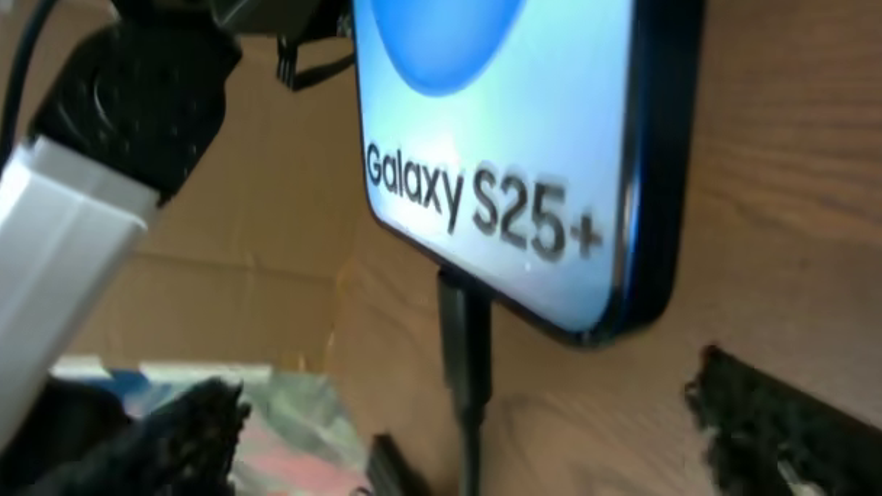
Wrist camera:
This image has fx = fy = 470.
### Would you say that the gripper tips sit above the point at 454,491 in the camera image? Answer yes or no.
Yes

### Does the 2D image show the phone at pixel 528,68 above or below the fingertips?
Above

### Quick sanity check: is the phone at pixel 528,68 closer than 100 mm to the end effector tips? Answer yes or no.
Yes

